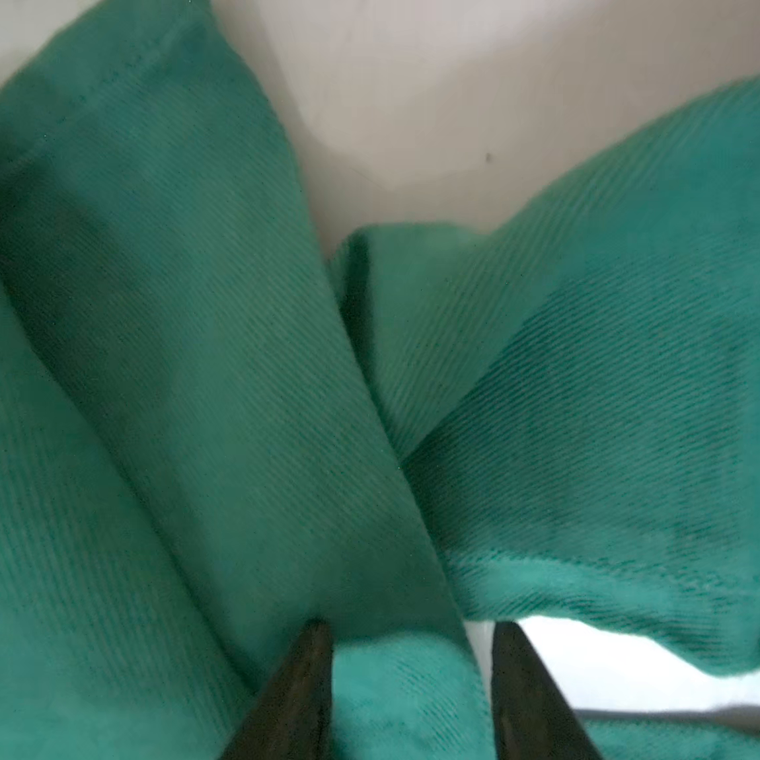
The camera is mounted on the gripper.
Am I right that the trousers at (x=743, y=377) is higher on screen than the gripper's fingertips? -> Yes.
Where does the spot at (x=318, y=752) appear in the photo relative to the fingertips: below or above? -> The spot at (x=318, y=752) appears below the fingertips in the photo.
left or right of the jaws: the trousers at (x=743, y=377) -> My answer: right.
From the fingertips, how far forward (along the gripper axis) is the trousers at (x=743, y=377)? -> 22 millimeters from the fingertips.
